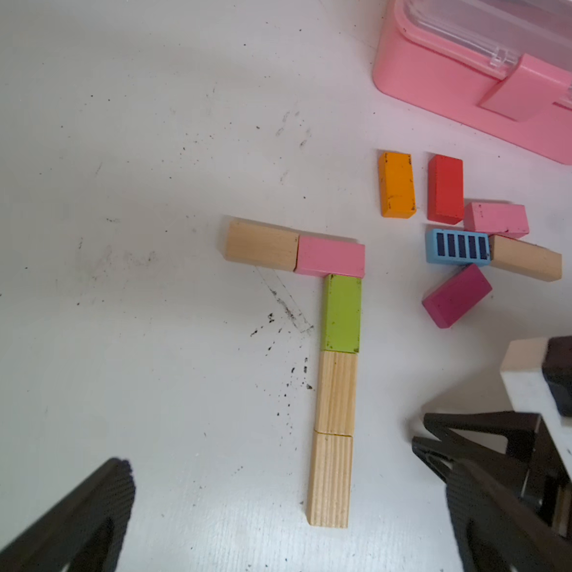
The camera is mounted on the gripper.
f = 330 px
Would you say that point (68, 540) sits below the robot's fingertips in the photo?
Yes

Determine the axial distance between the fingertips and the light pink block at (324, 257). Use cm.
Roughly 19.6 cm

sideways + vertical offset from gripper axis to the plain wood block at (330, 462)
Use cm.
2.9 cm right and 13.0 cm down

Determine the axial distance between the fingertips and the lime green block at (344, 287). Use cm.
Roughly 18.3 cm

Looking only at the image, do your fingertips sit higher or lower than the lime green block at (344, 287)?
Lower

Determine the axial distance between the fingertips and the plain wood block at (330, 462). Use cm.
Roughly 10.2 cm

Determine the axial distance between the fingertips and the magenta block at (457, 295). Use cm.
Roughly 19.5 cm

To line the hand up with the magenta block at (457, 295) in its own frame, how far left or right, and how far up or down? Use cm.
14.7 cm right and 4.6 cm down

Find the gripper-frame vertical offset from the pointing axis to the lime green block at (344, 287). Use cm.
3.3 cm down

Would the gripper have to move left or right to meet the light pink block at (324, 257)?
Right

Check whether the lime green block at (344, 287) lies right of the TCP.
Yes

